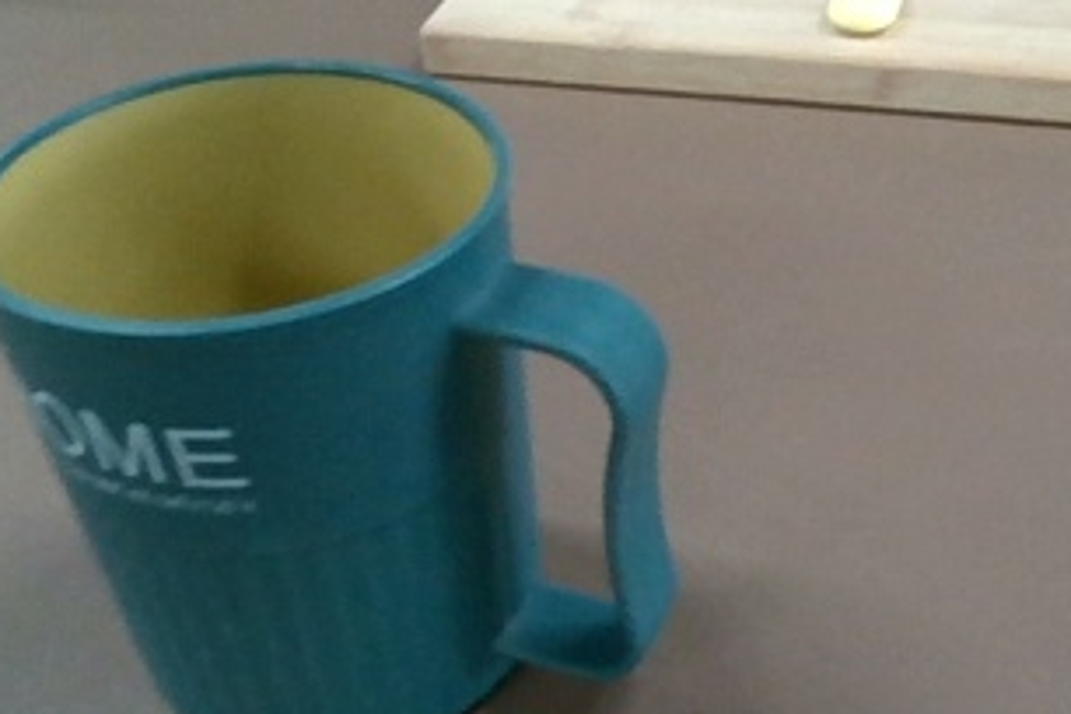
### If this photo were printed across a two-page spread, which page would the cup be on, right or left?
Left

### If this photo were placed immediately to the left of another photo, would the cup be closer to the join than to this photo's outer edge?
No

